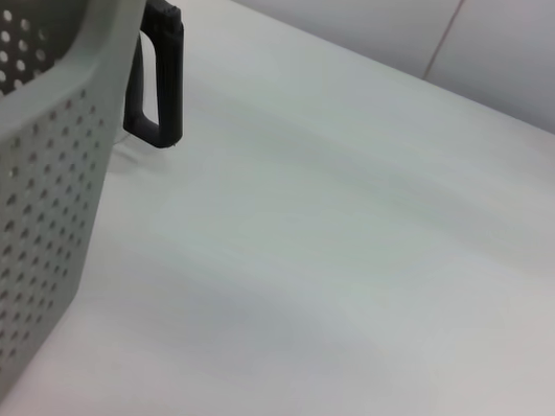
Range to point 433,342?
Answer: 15.5in
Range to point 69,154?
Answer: 8.8in
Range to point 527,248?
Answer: 20.5in
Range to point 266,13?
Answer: 30.6in
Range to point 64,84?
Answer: 7.3in
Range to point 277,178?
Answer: 19.1in
